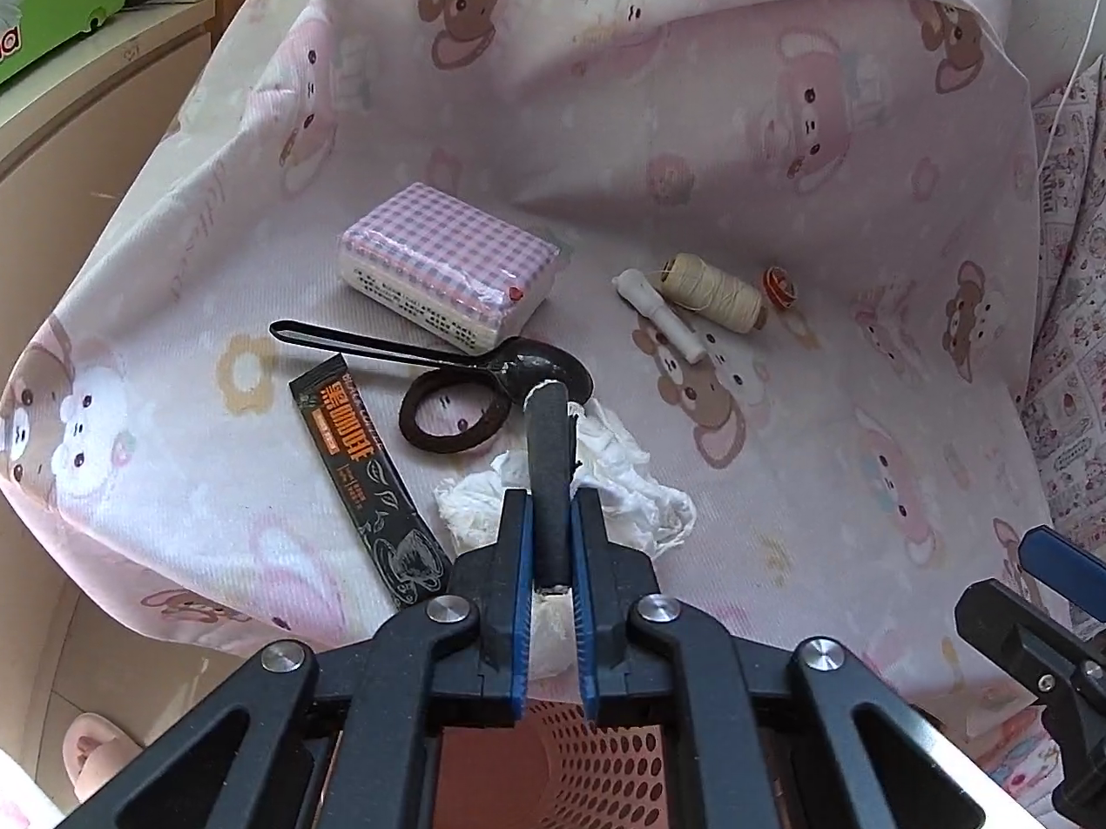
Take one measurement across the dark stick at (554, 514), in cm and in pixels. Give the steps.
Real size ≈ 4.9 cm
Opposite edges: (547, 384), (559, 589)
Size in pixels = √((559 - 547)² + (589 - 384)²) = 205 px
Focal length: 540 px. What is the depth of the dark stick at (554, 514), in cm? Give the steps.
Distance = focal length × real size / size in pixels = 540 × 4.9 / 205 = 12.9 cm
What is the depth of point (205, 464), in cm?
14.5
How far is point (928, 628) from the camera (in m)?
0.172
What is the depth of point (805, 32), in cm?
19.1
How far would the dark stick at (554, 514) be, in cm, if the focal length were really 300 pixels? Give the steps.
Distance = focal length × real size / size in pixels = 300 × 4.9 / 205 = 7.2 cm
